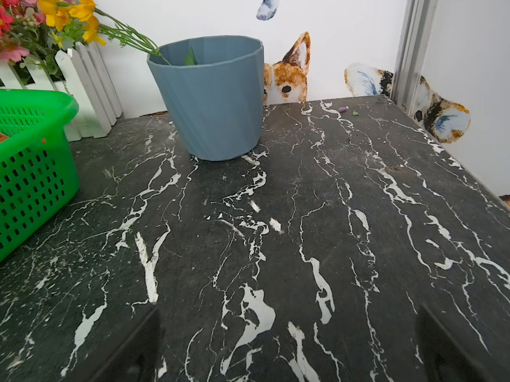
| the blue pot seen at 209,103 offset left or right of the jaws | 91 mm left |
| required vertical end effector shift to the blue pot seen at 209,103, wrist frame | 17 mm up |
| the blue pot seen at 209,103 distance from lens | 288 mm |
